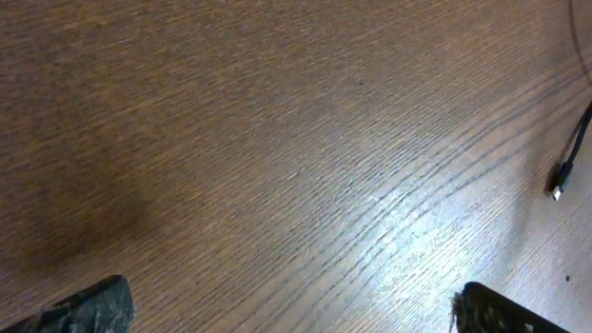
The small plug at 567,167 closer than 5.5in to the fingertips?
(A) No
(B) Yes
A
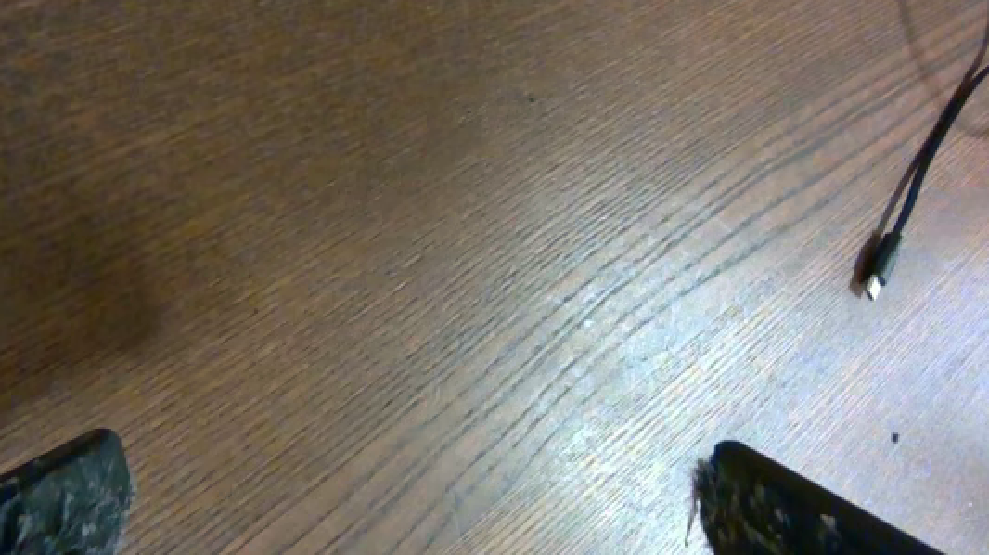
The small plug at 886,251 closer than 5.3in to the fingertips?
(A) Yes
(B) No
B
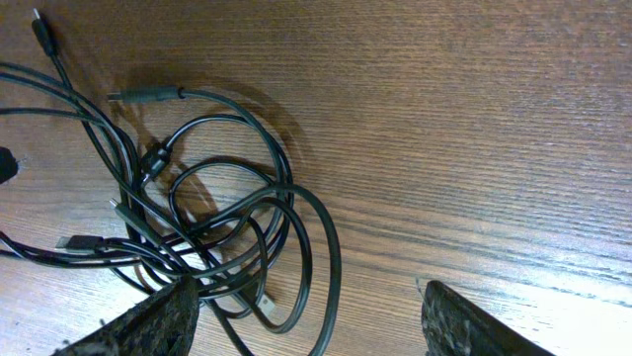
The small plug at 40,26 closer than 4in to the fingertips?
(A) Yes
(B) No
B
